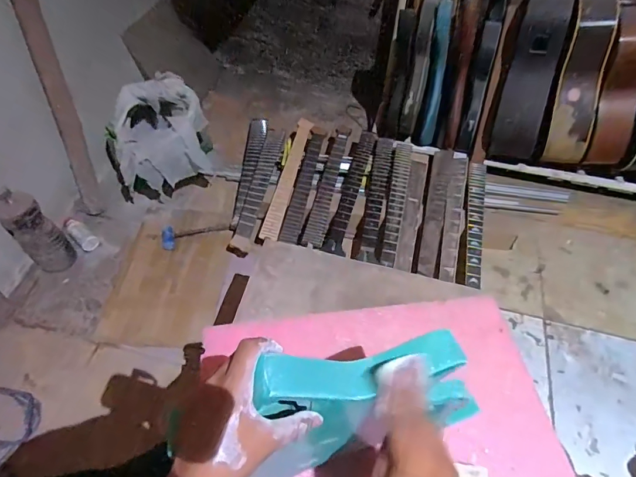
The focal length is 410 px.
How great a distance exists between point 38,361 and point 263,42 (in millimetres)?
1411

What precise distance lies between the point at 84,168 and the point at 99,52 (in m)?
0.381

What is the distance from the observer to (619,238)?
136.0cm

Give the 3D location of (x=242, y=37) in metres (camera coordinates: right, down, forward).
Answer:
(-0.312, -0.830, 1.688)

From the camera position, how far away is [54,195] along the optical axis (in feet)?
4.193

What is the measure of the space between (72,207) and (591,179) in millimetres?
1746

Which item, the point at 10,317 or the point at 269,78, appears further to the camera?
the point at 269,78

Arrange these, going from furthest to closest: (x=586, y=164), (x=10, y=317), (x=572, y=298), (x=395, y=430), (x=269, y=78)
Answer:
1. (x=269, y=78)
2. (x=586, y=164)
3. (x=572, y=298)
4. (x=10, y=317)
5. (x=395, y=430)

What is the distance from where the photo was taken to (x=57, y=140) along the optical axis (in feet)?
4.081

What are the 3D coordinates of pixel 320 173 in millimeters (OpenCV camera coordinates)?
(10, -220, 1390)

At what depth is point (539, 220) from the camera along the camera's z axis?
1415 millimetres

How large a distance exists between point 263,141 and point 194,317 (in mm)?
673

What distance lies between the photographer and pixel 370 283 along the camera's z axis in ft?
2.566

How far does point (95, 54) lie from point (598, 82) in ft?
5.089

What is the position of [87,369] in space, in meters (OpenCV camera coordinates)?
(-0.597, 0.340, 1.058)

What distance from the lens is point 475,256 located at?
3.896 feet

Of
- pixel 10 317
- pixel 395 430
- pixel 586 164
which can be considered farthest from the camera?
pixel 586 164

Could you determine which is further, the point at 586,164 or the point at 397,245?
the point at 586,164

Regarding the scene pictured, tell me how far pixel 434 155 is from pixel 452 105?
7.19 inches

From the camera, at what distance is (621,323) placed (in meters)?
1.170

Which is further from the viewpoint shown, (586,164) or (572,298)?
(586,164)

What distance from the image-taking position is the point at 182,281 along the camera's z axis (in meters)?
1.245

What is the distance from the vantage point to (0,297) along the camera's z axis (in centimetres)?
109.2
